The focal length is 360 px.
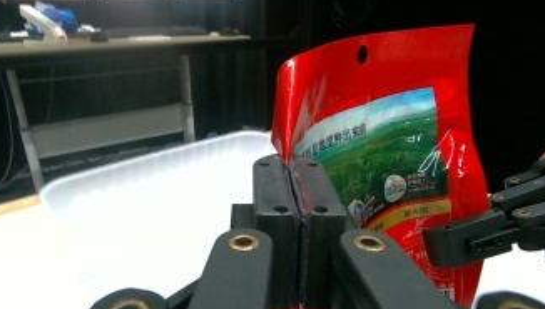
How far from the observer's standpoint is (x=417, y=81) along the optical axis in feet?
0.570

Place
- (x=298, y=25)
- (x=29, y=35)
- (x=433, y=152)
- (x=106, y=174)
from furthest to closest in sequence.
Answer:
(x=298, y=25)
(x=29, y=35)
(x=106, y=174)
(x=433, y=152)

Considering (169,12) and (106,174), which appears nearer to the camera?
(106,174)

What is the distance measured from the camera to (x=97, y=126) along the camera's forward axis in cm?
166.5

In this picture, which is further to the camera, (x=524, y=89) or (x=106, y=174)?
(x=524, y=89)

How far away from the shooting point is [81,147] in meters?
1.643

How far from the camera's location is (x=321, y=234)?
0.262 feet

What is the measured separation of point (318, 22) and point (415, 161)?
146.6 cm

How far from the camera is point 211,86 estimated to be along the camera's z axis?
198.2cm

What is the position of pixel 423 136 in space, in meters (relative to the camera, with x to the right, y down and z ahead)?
(0.072, -0.009, 0.180)

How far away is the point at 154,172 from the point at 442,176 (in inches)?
10.45

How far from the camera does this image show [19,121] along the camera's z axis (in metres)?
1.405

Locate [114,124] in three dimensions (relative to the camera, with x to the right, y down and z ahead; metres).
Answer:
(-0.771, -0.147, 1.716)

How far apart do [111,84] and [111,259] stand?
1539 mm

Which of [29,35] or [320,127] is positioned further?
[29,35]

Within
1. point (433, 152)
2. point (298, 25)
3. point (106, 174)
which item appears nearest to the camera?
point (433, 152)

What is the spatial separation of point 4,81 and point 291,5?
1233 mm

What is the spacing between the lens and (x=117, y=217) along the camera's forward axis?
0.340 meters

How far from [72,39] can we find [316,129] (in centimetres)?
130.3

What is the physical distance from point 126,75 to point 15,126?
1.729 feet

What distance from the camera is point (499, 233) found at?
0.185m

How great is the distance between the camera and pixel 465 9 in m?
1.244

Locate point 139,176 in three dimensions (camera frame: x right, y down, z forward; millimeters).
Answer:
(-130, 21, 346)
